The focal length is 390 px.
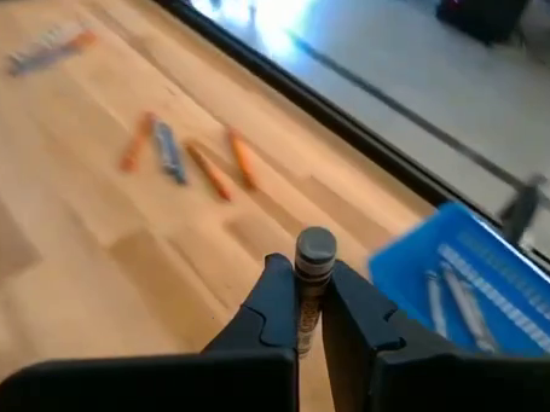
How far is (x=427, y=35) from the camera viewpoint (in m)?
2.576

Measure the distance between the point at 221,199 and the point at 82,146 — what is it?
0.158m

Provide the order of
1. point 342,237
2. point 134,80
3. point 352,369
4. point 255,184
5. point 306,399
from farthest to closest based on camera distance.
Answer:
1. point 134,80
2. point 255,184
3. point 342,237
4. point 306,399
5. point 352,369

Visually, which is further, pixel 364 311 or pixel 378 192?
pixel 378 192

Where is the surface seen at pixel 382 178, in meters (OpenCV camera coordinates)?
(0.116, -0.030, 0.421)

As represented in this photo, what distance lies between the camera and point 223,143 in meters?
0.429

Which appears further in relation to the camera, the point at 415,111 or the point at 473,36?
the point at 473,36

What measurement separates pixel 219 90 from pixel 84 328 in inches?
12.42

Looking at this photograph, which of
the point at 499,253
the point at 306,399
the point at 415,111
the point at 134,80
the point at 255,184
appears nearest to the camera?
the point at 306,399

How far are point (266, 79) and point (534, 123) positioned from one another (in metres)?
2.128

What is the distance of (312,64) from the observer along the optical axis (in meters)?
2.192

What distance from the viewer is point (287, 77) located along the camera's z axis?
1.618ft

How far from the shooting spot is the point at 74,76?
47.2 centimetres

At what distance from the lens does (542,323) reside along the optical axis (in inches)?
11.91

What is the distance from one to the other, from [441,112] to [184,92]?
189.0 cm

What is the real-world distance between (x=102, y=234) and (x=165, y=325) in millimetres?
103

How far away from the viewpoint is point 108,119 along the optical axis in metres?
0.433

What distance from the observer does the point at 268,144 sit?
43.6 cm

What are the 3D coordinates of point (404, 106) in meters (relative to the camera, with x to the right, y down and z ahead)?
(0.677, -0.519, 2.040)

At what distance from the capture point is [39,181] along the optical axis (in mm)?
369

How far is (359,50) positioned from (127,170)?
2262 mm

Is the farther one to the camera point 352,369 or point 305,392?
point 305,392

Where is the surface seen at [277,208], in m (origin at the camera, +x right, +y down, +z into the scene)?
(0.002, 0.002, 0.380)
